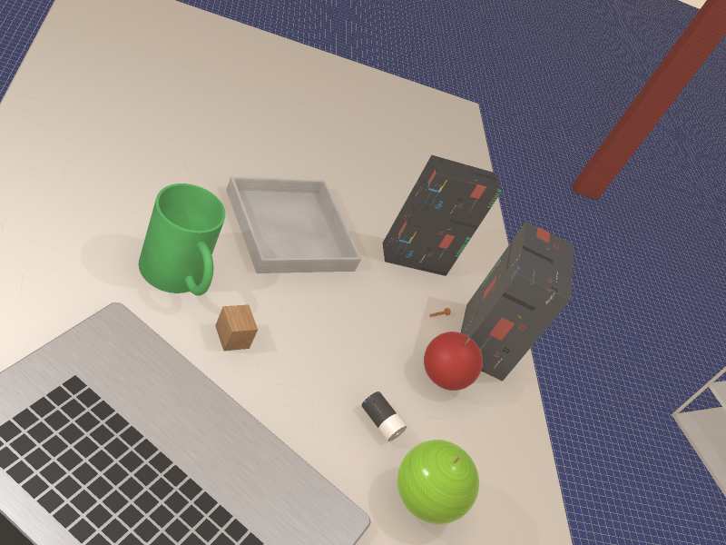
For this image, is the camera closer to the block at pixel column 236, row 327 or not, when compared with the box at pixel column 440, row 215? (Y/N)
Y.
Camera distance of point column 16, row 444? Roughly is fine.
716 millimetres.
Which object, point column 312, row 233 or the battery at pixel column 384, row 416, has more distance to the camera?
Point column 312, row 233.
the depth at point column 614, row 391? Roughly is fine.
2474 millimetres.
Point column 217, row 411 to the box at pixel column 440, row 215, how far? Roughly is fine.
393 millimetres.
